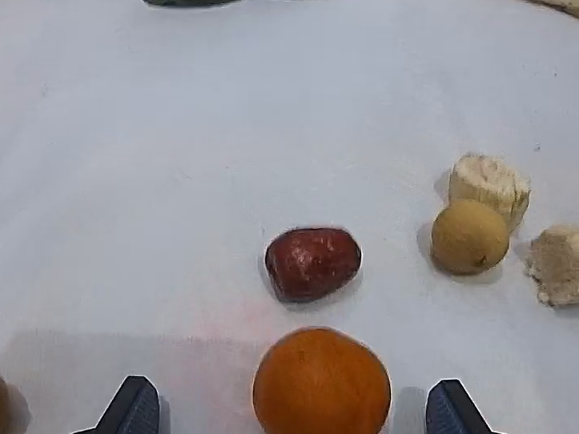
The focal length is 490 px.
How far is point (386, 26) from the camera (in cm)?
26.4
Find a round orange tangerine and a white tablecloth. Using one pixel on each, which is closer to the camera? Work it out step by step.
Round orange tangerine: pixel (320, 406), depth ≈ 10.0 cm
White tablecloth: pixel (137, 147), depth ≈ 18.2 cm
Compare the depths: 10.0 < 18.2
Closer to the camera: round orange tangerine
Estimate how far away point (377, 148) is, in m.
0.193
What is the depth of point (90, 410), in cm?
12.1
